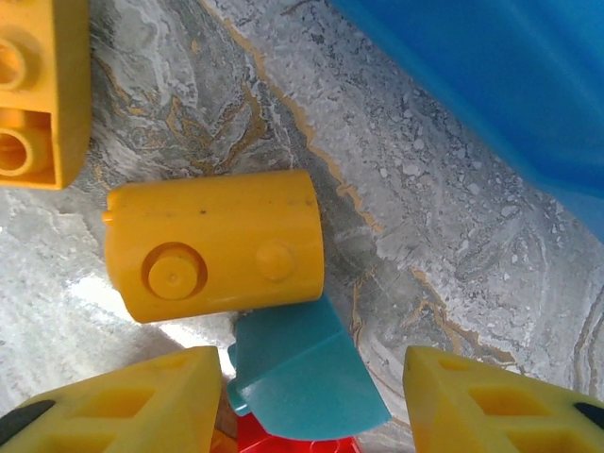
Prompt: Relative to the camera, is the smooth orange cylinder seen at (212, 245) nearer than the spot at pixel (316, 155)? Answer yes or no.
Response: yes

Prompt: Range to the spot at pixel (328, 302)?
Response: 99 millimeters

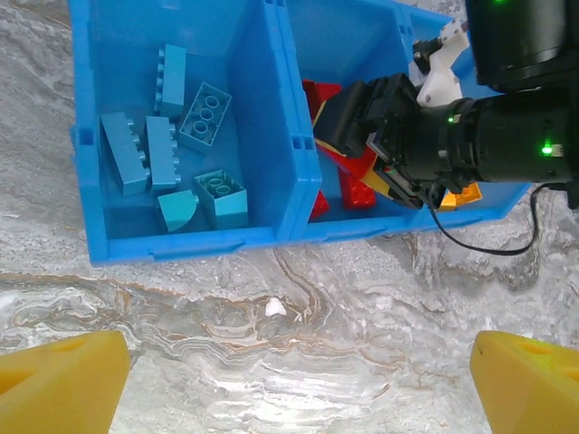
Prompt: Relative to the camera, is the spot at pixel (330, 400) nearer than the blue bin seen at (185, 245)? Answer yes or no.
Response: no

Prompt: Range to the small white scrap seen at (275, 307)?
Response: 347 millimeters

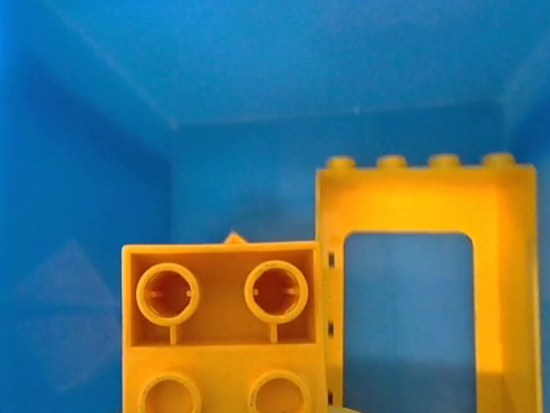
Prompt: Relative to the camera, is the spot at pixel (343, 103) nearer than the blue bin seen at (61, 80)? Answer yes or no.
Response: no

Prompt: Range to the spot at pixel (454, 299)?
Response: 185 millimeters

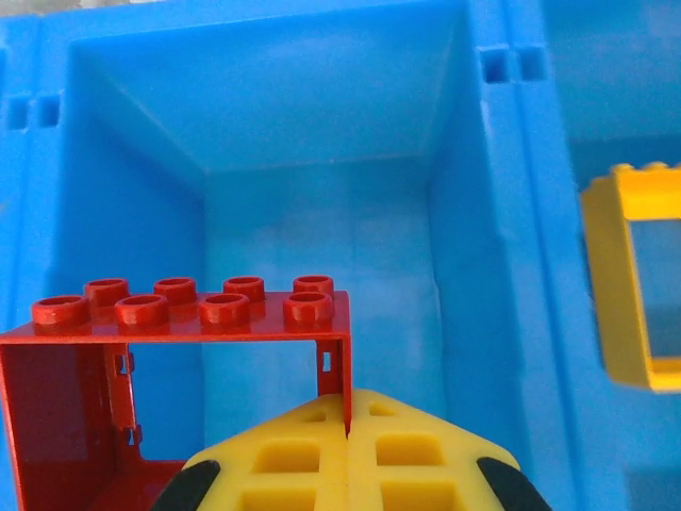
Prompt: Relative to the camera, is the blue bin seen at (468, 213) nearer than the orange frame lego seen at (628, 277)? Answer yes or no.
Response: yes

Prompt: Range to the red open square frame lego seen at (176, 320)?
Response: 80 millimeters

